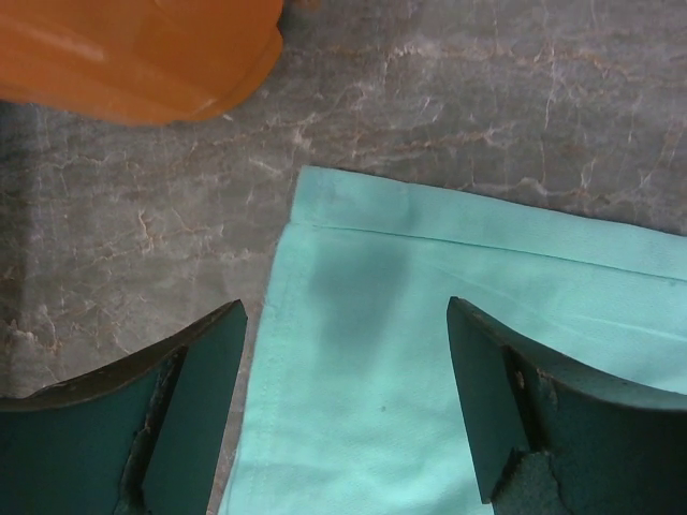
The camera sees the spot at pixel (176, 52) at a depth of 14 cm.
In this image, the depth of the spot at pixel (490, 355) is roughly 10 cm.
The spot at pixel (660, 34) lies at a distance from the spot at pixel (176, 52) of about 18 cm.
